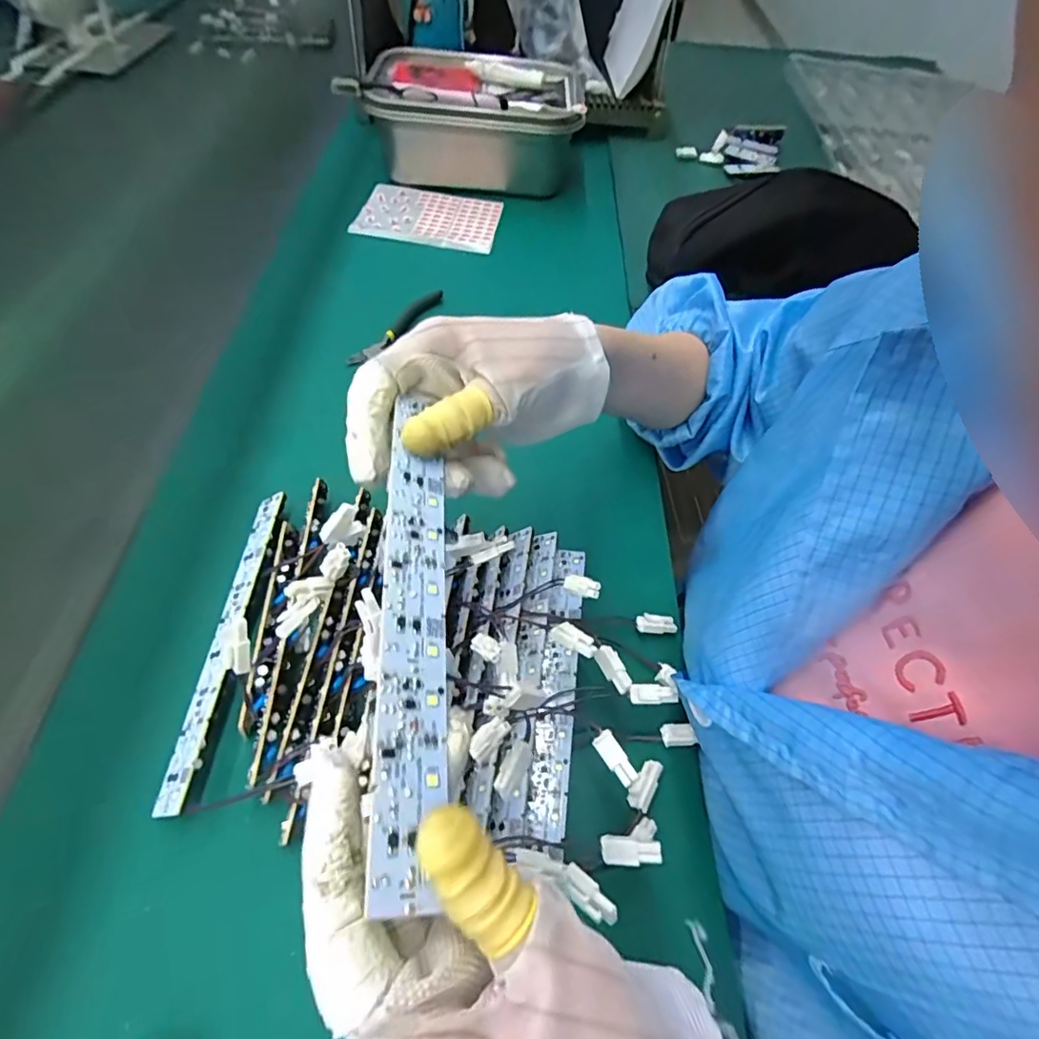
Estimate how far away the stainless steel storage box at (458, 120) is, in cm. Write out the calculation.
Opposite edges: (330, 85), (586, 111)
Actual span ≈ 30.3 cm
Apparent span = sqrt((586 - 330)^2 + (111 - 85)^2) = 257 px
Focal length ≈ 540 px
Depth = focal length * actual span / apparent span = 540 * 30.3 / 257 = 63.7 cm
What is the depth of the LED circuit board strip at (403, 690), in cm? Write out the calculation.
Opposite edges: (423, 401), (399, 919)
Actual span ≈ 18.4 cm
Apparent span = sqrt((423 - 399)^2 + (919 - 401)^2) = 519 px
Depth = focal length * actual span / apparent span = 540 * 18.4 / 519 = 19.1 cm
